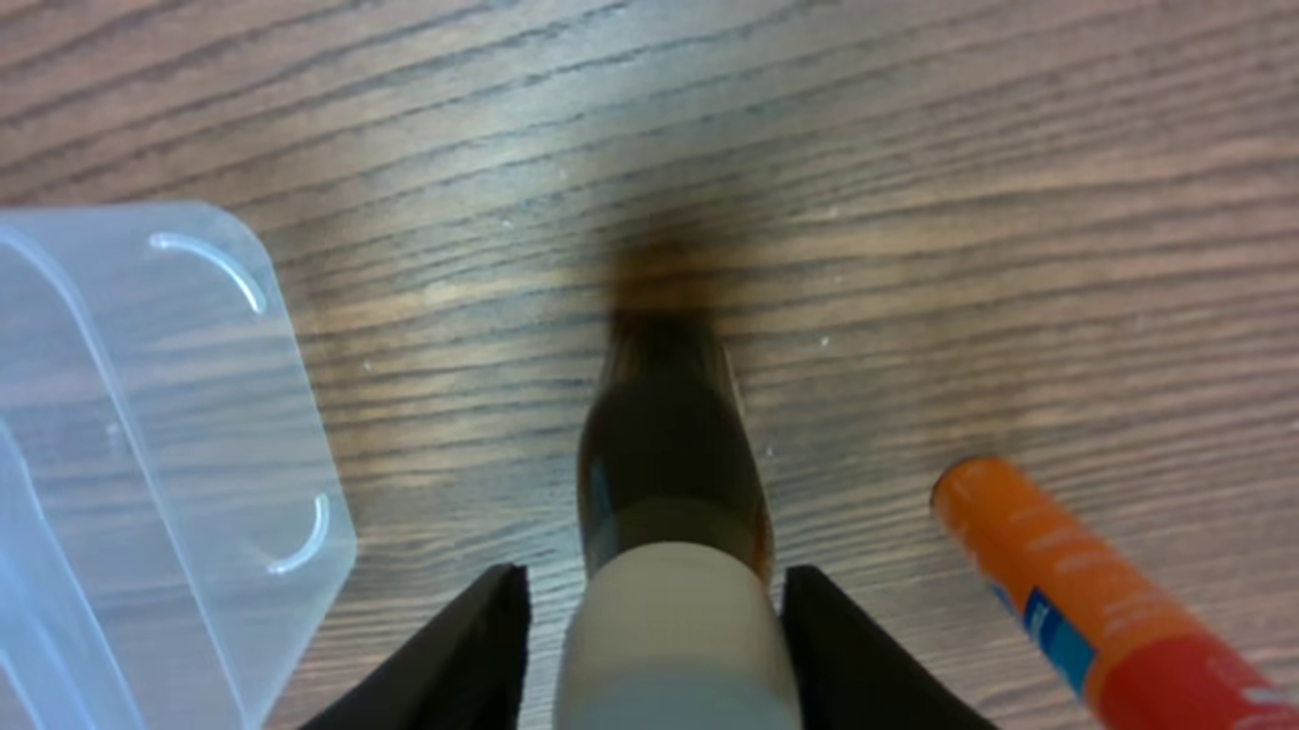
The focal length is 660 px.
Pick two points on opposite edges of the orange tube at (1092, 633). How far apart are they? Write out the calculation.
Real size ≈ 2.6 cm
Endpoints: (1060, 672), (1141, 576)
Size in the image = √((1141 − 1060)² + (672 − 576)²) = 126 px
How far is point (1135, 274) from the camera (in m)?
0.173
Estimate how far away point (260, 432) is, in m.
0.183
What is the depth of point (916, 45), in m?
0.156
